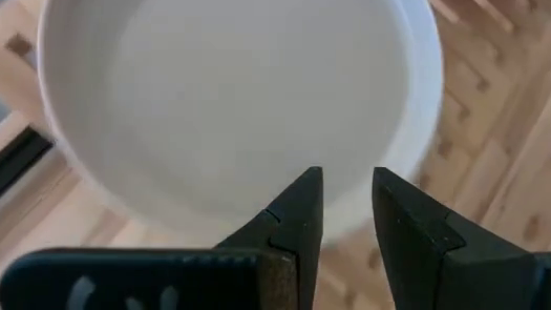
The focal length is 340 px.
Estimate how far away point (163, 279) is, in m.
0.04
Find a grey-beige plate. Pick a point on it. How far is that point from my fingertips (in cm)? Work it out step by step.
Where the fingertips would meet: pixel (352, 183), depth: about 11.0 cm
Grey-beige plate: pixel (235, 67), depth: about 17.0 cm
Forward = object depth - fingertip depth = 17.0 - 11.0 = 6.0 cm
Right of the fingertips: about -5.3 cm
Down from the fingertips: about -4.7 cm
Distance = sqrt(forward^2 + right^2 + down^2) = sqrt(6.0^2 + (-5.3)^2 + (-4.7)^2) = 9.3 cm
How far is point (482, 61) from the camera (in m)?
0.23
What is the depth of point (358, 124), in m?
0.18
